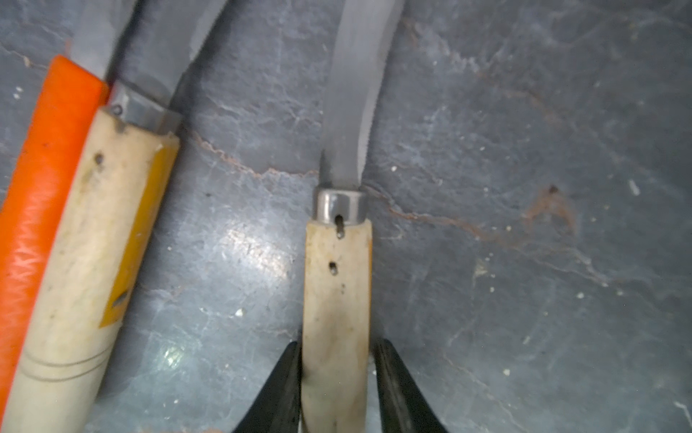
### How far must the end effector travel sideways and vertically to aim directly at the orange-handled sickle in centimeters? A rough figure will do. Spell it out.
eight centimetres left / nine centimetres up

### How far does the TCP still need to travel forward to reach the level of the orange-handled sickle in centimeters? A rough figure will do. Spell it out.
two centimetres

